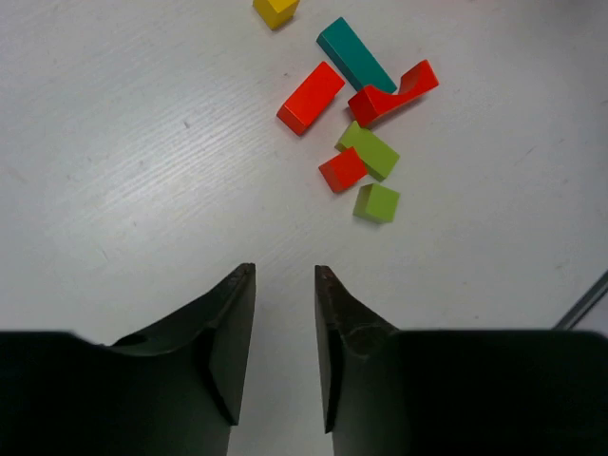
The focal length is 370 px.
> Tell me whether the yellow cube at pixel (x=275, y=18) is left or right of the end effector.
left
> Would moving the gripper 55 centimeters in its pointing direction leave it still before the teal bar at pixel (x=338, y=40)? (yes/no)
No.
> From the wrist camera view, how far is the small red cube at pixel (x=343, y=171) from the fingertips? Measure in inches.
6.2
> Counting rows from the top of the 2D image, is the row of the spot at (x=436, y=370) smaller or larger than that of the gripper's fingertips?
Larger.
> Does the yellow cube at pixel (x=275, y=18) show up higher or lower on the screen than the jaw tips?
Higher.
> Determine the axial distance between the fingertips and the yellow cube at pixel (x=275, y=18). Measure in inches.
8.8
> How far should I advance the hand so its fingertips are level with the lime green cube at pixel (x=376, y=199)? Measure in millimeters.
124
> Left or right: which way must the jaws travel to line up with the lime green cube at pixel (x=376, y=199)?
right
